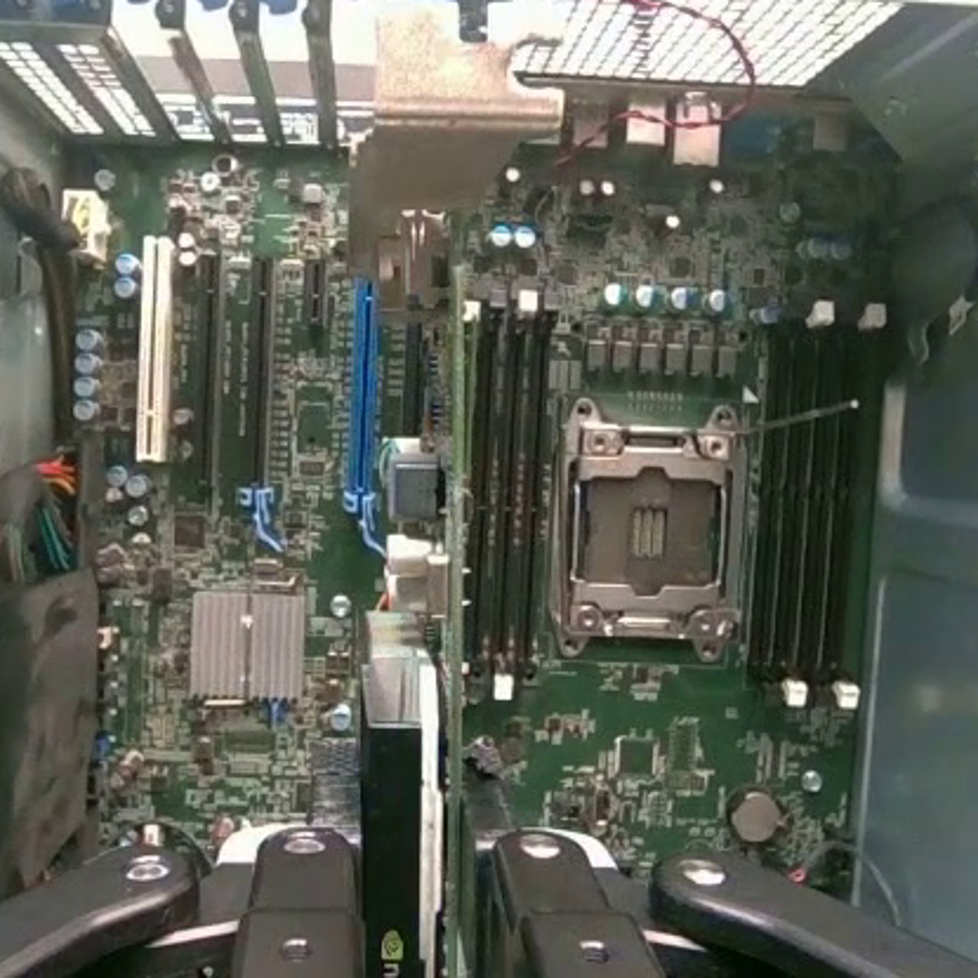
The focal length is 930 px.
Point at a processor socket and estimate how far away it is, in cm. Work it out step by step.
Location: (649, 519)
Opposite edges: (642, 636), (653, 426)
Size in the image = √((653 - 642)² + (636 - 426)²) = 210 px
Real size ≈ 8.3 cm
Depth = focal length · real size / size in the image = 930 · 8.3 / 210 = 36.8 cm
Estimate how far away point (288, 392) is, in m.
0.368
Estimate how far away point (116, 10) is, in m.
0.256
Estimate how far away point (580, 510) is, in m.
0.366
